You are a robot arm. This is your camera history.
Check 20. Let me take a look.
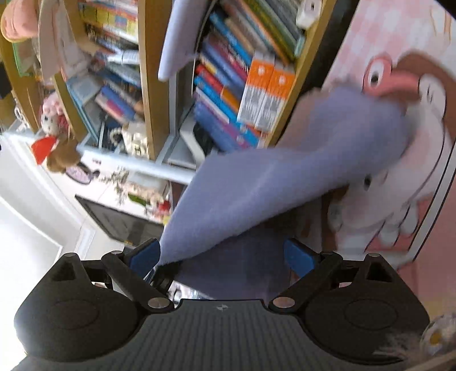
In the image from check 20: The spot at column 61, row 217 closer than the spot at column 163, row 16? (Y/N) N
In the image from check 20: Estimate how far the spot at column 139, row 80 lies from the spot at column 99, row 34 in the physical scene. roughly 17.0 cm
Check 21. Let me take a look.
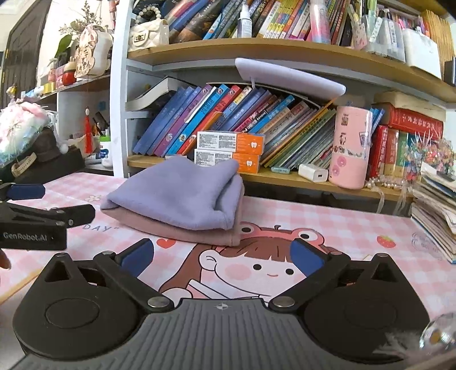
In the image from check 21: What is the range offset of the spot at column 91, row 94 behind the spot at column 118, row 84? roughly 32.0 cm
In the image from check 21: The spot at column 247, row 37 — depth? roughly 38.0 cm
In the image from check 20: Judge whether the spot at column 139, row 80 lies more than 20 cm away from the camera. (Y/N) Y
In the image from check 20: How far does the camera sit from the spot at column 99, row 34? roughly 34.2 cm
